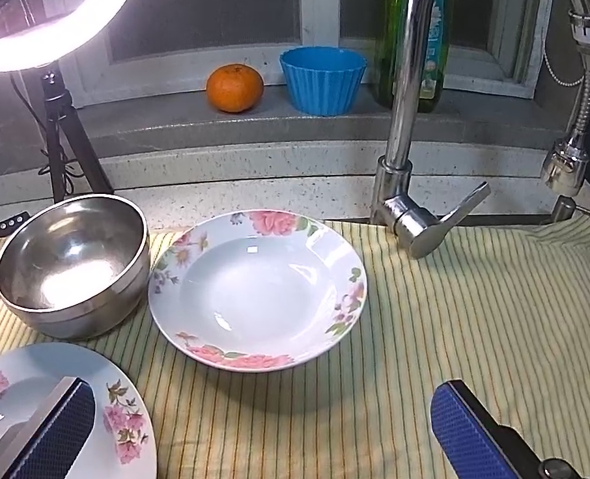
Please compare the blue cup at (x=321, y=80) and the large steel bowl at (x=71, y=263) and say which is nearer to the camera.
The large steel bowl.

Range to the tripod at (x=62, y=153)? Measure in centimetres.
Approx. 40.7 centimetres.

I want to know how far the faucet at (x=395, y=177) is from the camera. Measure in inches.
Approx. 15.1 inches.

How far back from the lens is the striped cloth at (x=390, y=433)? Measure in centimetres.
Approx. 26.1 centimetres.

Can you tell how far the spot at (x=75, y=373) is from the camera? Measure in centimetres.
Approx. 26.3 centimetres.

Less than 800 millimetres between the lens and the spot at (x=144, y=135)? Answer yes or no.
Yes.

